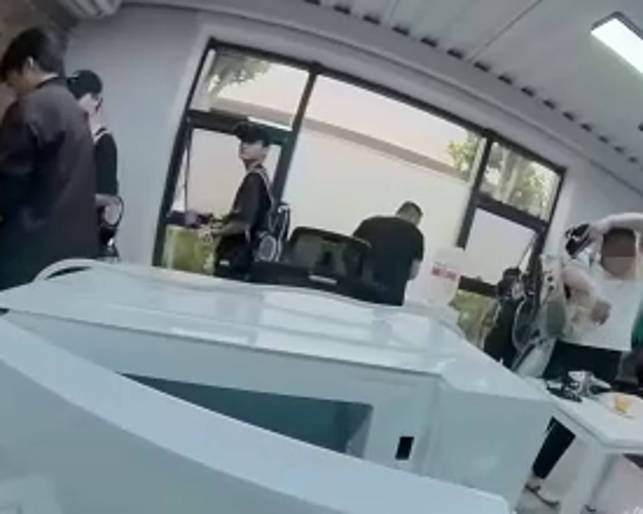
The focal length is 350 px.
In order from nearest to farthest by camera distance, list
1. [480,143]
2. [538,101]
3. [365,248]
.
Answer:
1. [365,248]
2. [538,101]
3. [480,143]

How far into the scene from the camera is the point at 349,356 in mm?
259

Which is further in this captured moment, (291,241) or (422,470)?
(291,241)

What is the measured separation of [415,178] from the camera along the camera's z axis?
3368 millimetres

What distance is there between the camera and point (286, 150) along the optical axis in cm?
332.3

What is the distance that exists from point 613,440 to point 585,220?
10.313ft

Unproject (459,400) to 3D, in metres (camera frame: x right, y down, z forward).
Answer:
(0.095, 0.102, 0.225)

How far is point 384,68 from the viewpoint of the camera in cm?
307.3

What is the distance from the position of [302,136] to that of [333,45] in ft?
2.665

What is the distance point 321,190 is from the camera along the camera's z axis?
336.6 centimetres

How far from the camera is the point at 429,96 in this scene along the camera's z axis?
3198mm

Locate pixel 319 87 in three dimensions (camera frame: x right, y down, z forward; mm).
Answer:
(-86, -1522, 3326)

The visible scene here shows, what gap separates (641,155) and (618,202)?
0.603 metres

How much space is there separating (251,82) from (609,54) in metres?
2.835

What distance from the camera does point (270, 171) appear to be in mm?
3345

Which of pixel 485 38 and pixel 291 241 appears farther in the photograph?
pixel 485 38

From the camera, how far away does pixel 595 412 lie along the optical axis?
98.9cm

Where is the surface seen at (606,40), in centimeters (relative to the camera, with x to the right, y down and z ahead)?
(130.2, -125.7, 139.7)

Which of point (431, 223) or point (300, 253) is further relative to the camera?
point (431, 223)

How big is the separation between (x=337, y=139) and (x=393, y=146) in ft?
1.672

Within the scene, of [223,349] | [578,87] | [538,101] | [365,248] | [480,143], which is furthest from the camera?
[480,143]

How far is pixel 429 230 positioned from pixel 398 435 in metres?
3.311

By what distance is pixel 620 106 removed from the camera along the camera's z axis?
2.290 meters
